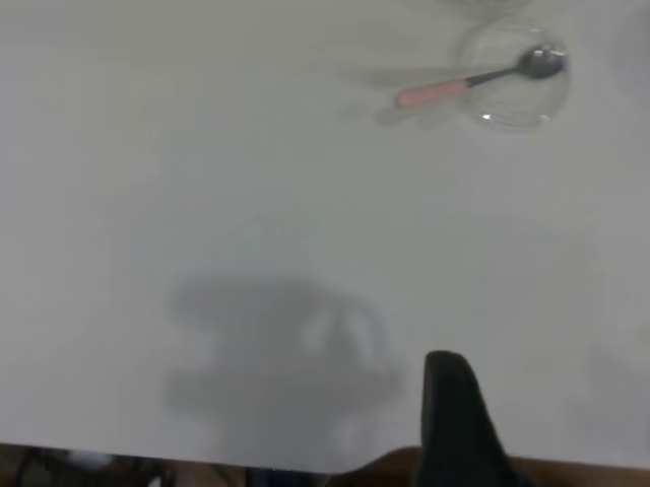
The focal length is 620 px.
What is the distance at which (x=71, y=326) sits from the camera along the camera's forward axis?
44.1 centimetres

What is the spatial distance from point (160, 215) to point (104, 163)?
5.5 centimetres

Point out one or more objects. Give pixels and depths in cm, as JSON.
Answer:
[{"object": "spoon", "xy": [457, 85], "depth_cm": 46.9}]

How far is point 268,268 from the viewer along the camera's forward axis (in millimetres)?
450

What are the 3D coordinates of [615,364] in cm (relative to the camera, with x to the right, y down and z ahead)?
(20.6, 8.3, 45.7)

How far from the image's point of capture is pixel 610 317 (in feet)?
1.507

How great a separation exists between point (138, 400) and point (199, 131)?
19.7cm

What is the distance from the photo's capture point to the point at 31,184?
0.447 meters

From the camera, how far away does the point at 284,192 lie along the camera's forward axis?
456 mm

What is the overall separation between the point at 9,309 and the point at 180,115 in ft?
0.599

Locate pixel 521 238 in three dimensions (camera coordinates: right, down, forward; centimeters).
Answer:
(14.0, -0.9, 46.1)

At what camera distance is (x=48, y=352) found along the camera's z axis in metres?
0.438

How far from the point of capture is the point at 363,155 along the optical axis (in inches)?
18.17

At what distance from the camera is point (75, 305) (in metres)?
0.442

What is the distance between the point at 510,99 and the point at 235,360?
0.281 m
